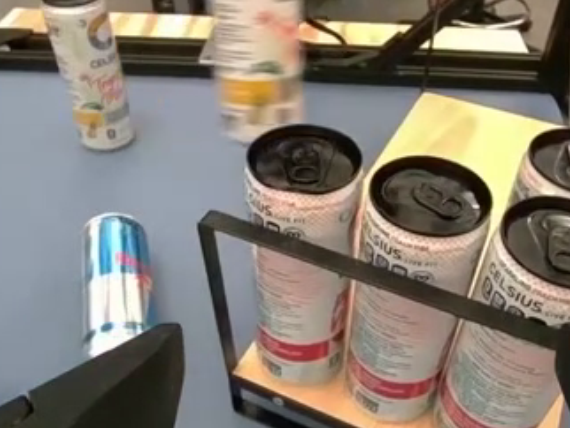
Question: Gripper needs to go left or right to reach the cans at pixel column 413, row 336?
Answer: right

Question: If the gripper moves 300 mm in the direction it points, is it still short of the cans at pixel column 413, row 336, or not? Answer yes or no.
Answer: no

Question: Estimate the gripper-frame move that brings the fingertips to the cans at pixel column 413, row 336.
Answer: right by 35 mm, down by 79 mm and forward by 151 mm

